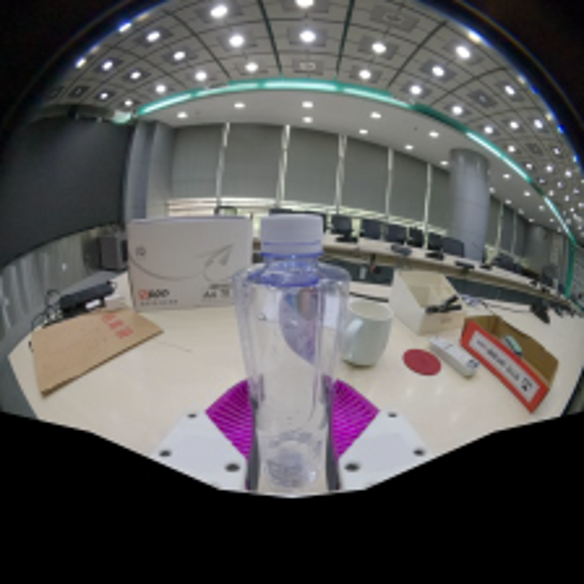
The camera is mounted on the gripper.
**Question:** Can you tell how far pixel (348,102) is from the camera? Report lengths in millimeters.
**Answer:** 2684 mm

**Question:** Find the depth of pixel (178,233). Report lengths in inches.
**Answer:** 17.8 in

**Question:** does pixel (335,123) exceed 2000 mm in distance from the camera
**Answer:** yes

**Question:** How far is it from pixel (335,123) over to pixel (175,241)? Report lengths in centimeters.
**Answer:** 489.5 cm

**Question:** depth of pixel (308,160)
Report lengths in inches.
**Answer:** 181.9 in

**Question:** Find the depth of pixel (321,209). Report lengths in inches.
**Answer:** 200.2 in

